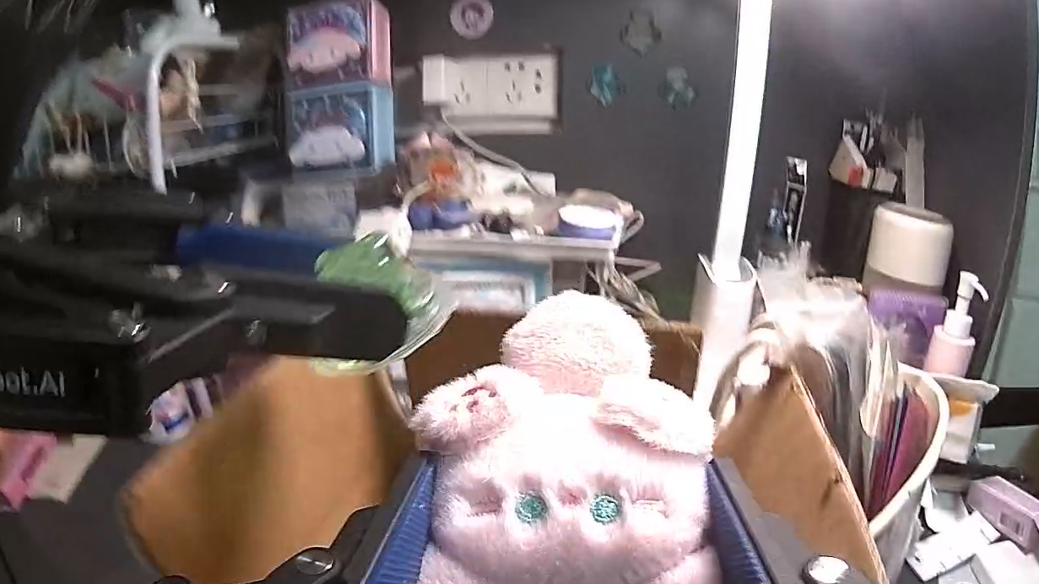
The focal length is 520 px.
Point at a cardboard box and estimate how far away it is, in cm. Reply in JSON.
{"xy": [266, 481], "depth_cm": 15.3}
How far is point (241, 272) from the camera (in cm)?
9.6
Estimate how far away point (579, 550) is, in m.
0.095
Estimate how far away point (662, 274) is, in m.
0.610
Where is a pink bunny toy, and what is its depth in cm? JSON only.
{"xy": [570, 496], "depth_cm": 10.2}
